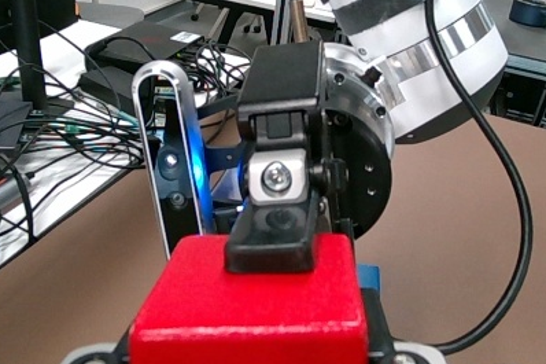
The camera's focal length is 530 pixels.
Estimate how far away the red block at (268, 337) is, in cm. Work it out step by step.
Physical size ≈ 4.8 cm
Edges: (131, 337), (366, 337)
Size in pixels = 366 − 131 = 235 px
Depth = focal length × physical size ÷ size in pixels = 530 × 4.8 ÷ 235 = 10.8 cm
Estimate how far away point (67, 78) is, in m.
1.164
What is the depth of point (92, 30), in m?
1.457
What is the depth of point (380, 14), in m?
0.369
